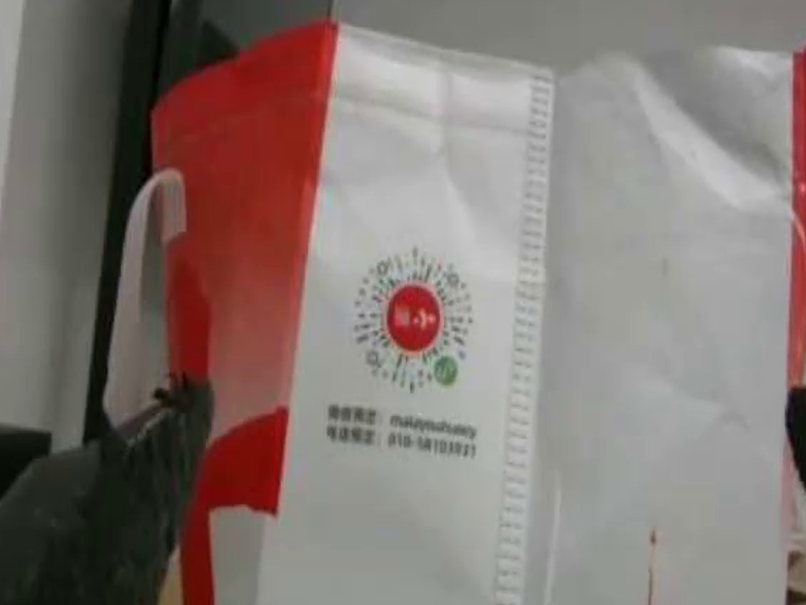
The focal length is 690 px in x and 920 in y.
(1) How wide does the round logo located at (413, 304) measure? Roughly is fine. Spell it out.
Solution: Five centimetres
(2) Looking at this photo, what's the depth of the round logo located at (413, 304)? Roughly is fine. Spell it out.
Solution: Twenty-eight centimetres
